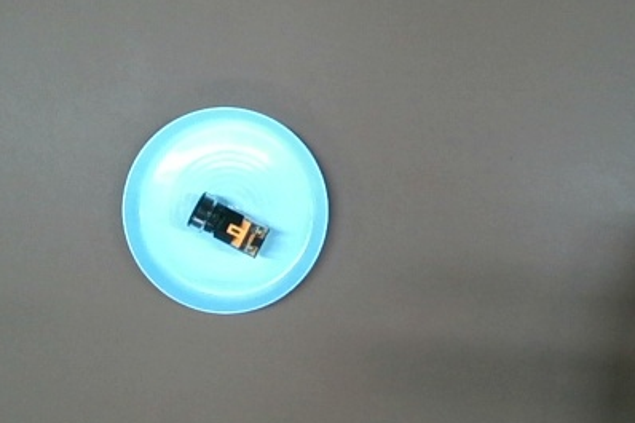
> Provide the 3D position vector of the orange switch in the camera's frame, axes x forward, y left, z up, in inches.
(21.1, 3.1, 0.2)
